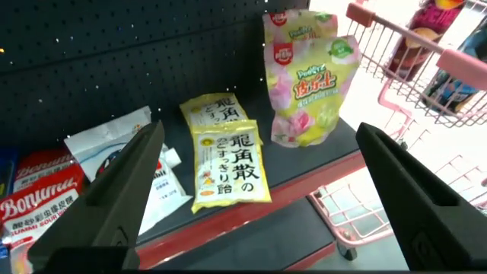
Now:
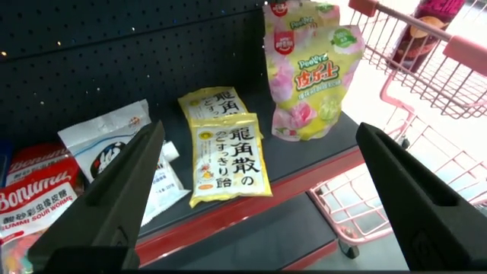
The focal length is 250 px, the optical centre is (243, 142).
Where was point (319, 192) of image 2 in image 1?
[318, 194]
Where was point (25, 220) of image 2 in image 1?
[33, 225]
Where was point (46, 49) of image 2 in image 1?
[53, 59]
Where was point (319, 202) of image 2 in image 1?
[318, 205]
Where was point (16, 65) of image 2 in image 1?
[23, 75]
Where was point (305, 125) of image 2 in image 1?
[303, 132]
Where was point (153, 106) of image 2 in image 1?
[155, 113]
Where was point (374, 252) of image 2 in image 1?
[372, 254]
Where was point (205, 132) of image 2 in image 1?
[206, 138]
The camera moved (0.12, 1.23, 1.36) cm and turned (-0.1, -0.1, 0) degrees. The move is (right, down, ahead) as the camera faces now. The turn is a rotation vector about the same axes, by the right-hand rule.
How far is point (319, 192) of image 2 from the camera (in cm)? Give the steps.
Same point in image 1: (318, 194)
Lens distortion: small
Corrected for the turn = (318, 194) rotated by (0.1, 0.1, 0) degrees = (318, 194)
Shift in y = 194 - 192 = 2 px, too small to triangulate
Depth ≈ 88.7 cm
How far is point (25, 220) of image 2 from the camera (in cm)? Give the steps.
Same point in image 1: (33, 225)
Lens distortion: small
Corrected for the turn = (33, 225) rotated by (0.1, 0.1, 0) degrees = (34, 224)
Shift in x = 34 - 25 = 9 px, too small to triangulate
Depth ≈ 35.9 cm
